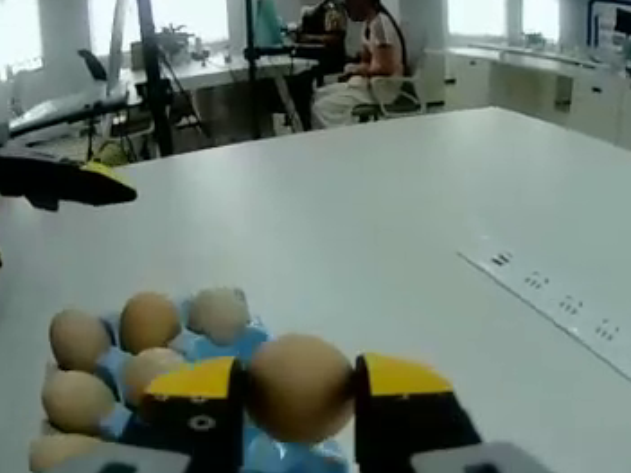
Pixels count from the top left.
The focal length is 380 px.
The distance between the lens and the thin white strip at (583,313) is 249 mm.
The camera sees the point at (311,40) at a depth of 2150 mm.
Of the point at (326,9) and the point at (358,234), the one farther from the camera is the point at (326,9).
